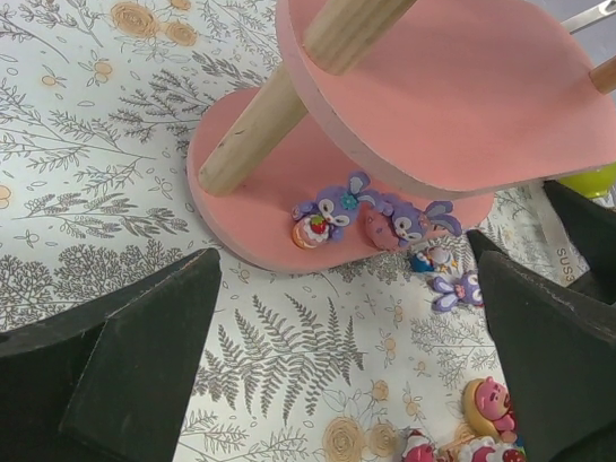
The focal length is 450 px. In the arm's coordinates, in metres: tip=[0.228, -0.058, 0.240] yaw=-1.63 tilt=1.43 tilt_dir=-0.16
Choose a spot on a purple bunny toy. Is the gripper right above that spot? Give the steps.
Purple bunny toy: pixel (410, 221)
Spot straight below the gripper: (164, 360)
Error right in the picture: about 0.159 m
Error up in the picture: about 0.122 m
Picture right, in the arm's axes = (cos(yaw), sin(yaw)) = (cos(-1.63), sin(-1.63)) = (-0.059, -0.998)
Picture up, in the arm's axes = (-sin(yaw), cos(yaw)) = (0.998, -0.059)
Move = error right * picture right + error up * picture up = 0.159 * (-0.059, -0.998) + 0.122 * (0.998, -0.059) = (0.112, -0.166) m
New position = tip + move = (0.228, -0.058) + (0.112, -0.166) = (0.340, -0.224) m
Length of the move = sqrt(0.112^2 + (-0.166)^2) = 0.200 m
Lined up (within 0.02 m)? 0.200 >= 0.02, so no
